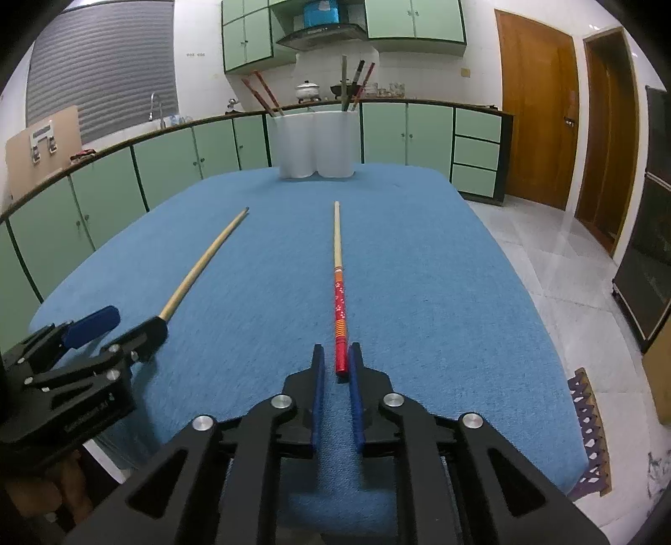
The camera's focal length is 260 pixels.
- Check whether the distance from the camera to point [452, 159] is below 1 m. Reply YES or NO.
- NO.
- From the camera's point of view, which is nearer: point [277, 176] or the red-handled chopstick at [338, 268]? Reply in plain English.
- In the comparison between point [277, 176] and the red-handled chopstick at [338, 268], the closer to the camera is the red-handled chopstick at [338, 268].
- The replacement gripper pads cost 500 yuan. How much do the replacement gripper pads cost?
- 500 yuan
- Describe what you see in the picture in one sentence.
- Black gripper jaws reach over a blue-covered table holding chopsticks and two white containers, in a kitchen with green cabinets.
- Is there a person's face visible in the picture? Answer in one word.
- No
